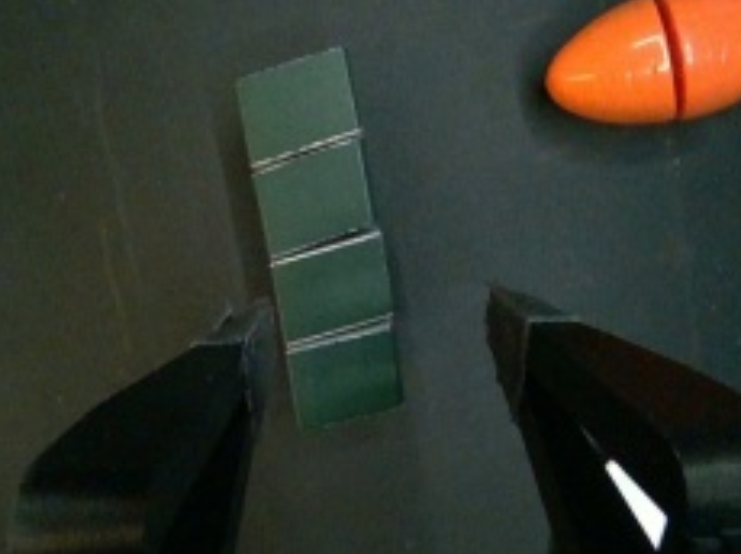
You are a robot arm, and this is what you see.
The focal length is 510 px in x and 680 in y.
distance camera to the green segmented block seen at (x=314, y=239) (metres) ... 0.165
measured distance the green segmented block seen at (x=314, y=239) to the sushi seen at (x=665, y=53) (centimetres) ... 13.2
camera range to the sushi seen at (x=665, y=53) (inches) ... 6.9
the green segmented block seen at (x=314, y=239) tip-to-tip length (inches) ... 1.3
